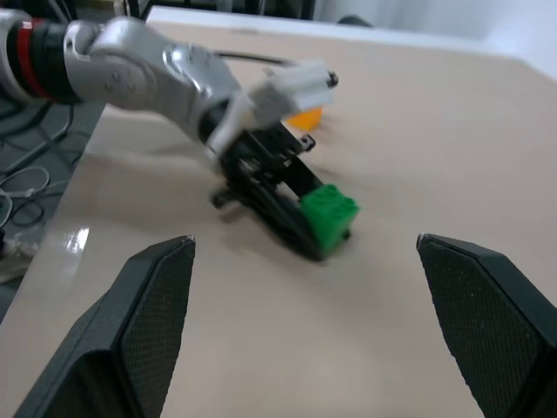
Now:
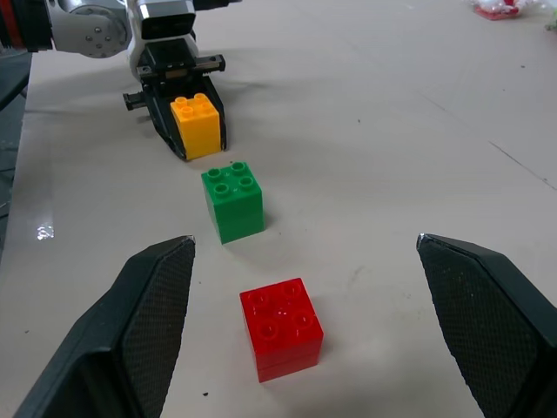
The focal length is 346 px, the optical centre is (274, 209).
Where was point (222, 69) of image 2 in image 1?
[309, 149]
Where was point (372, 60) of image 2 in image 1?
[468, 167]
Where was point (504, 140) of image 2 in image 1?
out of view
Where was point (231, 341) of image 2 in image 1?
out of view
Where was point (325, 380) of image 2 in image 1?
out of view
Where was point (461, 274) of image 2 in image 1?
on the gripper
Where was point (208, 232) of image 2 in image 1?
[255, 346]
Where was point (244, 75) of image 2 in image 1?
[329, 150]
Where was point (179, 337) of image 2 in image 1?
on the gripper
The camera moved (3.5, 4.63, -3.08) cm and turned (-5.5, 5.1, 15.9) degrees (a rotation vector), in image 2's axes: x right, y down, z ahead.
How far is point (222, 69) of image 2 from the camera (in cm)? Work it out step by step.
Same point in image 1: (309, 149)
Lens distortion: small
Corrected for the turn = (309, 149) rotated by (5.5, -5.1, -15.9) degrees = (256, 112)
Shift in y = 112 − 69 = 43 px
Pixels from centre = 112 − 209 = -97 px
Depth = (focal length × move down − pixels from centre × move ahead) ÷ shift = (346 × 4.63 − (-97) × (-3.08)) ÷ 43 = (1601.98 − 298.76) ÷ 43 = 1303.22 ÷ 43 = 30.3 cm
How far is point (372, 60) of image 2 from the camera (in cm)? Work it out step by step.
Same point in image 1: (468, 167)
Lens distortion: small
Corrected for the turn = (468, 167) rotated by (5.5, -5.1, -15.9) degrees = (411, 89)
Shift in x = 411 − 372 = 39 px
Pixels from centre = 411 − 274 = 137 px
Depth = (focal length × move right − pixels from centre × move ahead) ÷ shift = (346 × 3.5 − 137 × (-3.08)) ÷ 39 = (1211 − (-421.96)) ÷ 39 = 1632.96 ÷ 39 = 41.9 cm
